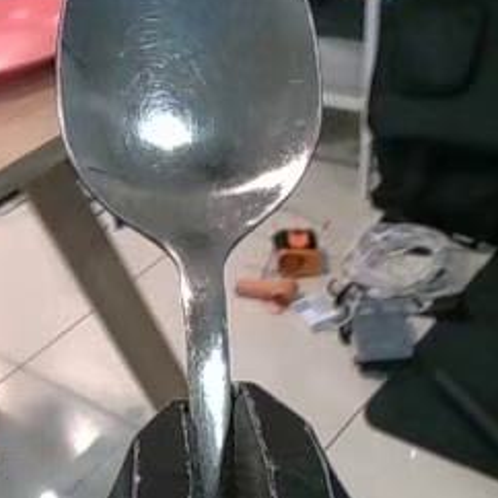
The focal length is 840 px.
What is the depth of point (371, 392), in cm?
117.6
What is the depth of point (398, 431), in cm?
110.6
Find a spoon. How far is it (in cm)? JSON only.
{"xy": [188, 52], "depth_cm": 12.8}
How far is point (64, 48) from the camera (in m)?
0.134
